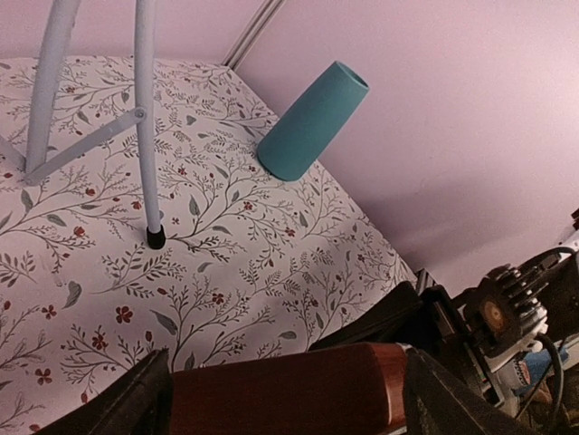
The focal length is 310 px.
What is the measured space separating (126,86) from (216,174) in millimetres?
221

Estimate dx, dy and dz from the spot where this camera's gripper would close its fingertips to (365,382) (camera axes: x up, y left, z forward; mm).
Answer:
(-13, -30, 10)

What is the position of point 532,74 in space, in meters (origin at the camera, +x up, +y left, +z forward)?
(0.287, -0.510, 0.454)

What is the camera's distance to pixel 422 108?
1.959 feet

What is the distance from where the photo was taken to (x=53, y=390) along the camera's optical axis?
161 millimetres

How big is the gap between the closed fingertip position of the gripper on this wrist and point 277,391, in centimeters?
3.7

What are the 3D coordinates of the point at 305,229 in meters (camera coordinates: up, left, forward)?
(-0.026, -0.030, 0.495)

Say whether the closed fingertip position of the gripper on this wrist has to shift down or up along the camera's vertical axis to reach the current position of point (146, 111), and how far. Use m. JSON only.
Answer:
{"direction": "up", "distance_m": 0.123}

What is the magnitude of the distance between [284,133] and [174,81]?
0.250 meters

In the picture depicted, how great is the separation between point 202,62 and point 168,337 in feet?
2.089

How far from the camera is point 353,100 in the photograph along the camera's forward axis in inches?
17.49

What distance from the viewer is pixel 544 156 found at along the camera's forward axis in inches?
19.41

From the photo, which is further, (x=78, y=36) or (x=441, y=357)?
(x=78, y=36)

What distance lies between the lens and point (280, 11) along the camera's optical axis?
2.203ft

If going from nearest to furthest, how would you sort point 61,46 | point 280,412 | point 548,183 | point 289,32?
point 280,412 < point 61,46 < point 548,183 < point 289,32

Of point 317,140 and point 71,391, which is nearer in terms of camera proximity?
point 71,391

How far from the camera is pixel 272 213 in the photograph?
46.9 cm

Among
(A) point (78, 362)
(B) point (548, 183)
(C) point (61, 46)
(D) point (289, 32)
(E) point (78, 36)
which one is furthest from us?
(D) point (289, 32)

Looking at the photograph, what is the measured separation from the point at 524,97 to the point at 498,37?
13.6 cm

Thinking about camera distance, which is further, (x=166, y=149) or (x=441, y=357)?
(x=166, y=149)

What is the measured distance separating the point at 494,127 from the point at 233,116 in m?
0.545

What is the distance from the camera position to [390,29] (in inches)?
22.46

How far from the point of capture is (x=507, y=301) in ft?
0.363

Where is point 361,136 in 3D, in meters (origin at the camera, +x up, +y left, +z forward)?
(0.178, -0.173, 0.683)

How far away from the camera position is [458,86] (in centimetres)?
54.4

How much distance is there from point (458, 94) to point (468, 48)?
106 millimetres

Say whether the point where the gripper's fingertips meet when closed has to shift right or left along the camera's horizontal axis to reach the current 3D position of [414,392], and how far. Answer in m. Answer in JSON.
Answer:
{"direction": "right", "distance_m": 0.040}
